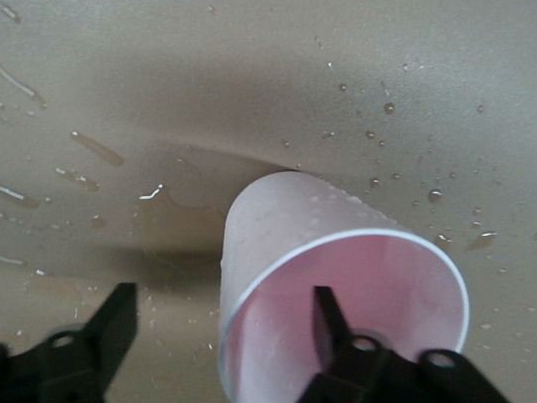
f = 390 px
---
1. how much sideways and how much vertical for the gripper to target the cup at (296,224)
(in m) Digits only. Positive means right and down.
0.025, -0.050
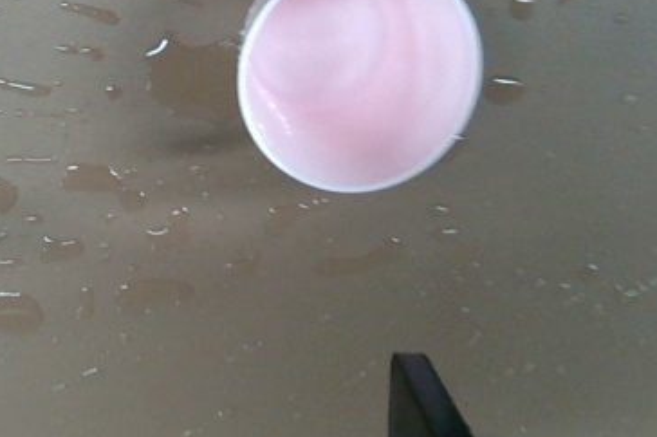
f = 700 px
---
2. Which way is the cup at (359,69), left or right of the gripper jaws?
right
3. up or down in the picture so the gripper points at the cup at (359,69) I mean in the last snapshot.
up
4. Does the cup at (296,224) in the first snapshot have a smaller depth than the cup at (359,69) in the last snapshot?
Yes.
